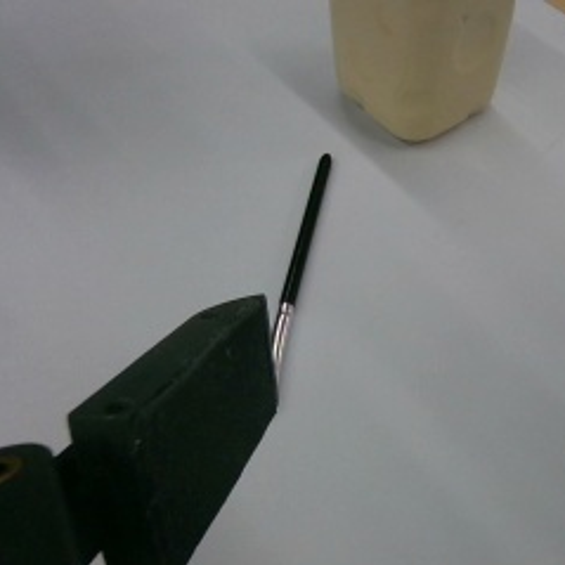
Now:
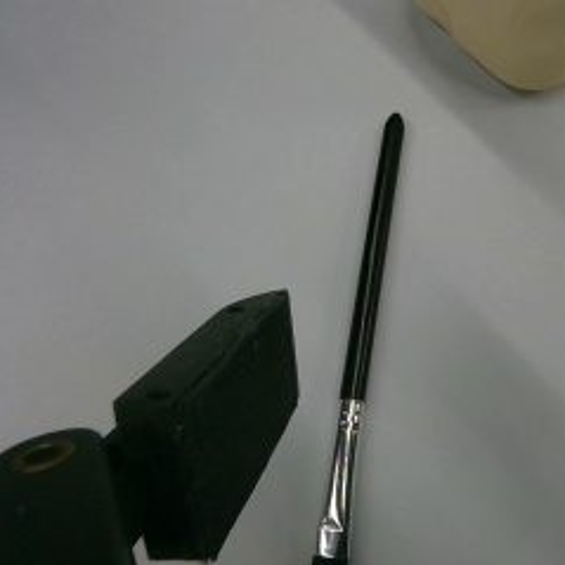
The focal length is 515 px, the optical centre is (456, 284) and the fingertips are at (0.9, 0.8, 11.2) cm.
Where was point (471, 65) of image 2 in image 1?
[380, 128]
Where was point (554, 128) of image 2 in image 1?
[432, 164]
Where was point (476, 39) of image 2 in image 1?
[380, 110]
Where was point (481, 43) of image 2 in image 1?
[382, 113]
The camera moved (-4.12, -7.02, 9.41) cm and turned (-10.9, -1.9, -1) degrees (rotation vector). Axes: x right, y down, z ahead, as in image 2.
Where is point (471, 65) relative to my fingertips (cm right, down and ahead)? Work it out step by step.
In image 1: (380, 128)
Lens distortion: small
Without the rotation = (380, 128) rotated by (10.9, 1.9, 1) degrees = (396, 13)
Shift in x = 396 - 471 = -75 px
Pixels from centre = 396 - 456 = -60 px
Depth = (focal length · move right - pixels from centre · move ahead) / shift = (515 · (-4.12) - (-60) · 9.41) / (-75) = (-2121.8 - (-564.6)) / (-75) = -1557.2 / (-75) = 20.8 cm
Right of the camera = (x - centre x) · depth / focal length = (471 - 456) · 20.8 / 515 = 0.6 cm
Down from the camera = (y - centre y) · depth / focal length = (65 - 284) · 20.8 / 515 = -8.8 cm
From the fingertips = (right, down, depth) - fingertips = (0.6, -8.8, 20.8) - (0.9, 0.8, 11.2) = (-0.3, -9.6, 9.6) cm
Between the fingers? no
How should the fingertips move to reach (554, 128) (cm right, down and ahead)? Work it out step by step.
In image 1: (432, 164)
Lens distortion: small
Without the rotation = (432, 164) rotated by (10.9, 1.9, 1) degrees = (451, 54)
Shift in x = 451 - 554 = -103 px
Pixels from centre = 451 - 456 = -5 px
Depth = (focal length · move right - pixels from centre · move ahead) / shift = (515 · (-4.12) - (-5) · 9.41) / (-103) = (-2121.8 - (-47.05)) / (-103) = -2074.75 / (-103) = 20.1 cm
Right of the camera = (x - centre x) · depth / focal length = (554 - 456) · 20.1 / 515 = 3.8 cm
Down from the camera = (y - centre y) · depth / focal length = (128 - 284) · 20.1 / 515 = -6.1 cm
From the fingertips = (right, down, depth) - fingertips = (3.8, -6.1, 20.1) - (0.9, 0.8, 11.2) = (2.9, -6.9, 8.9) cm
Between the fingers? no
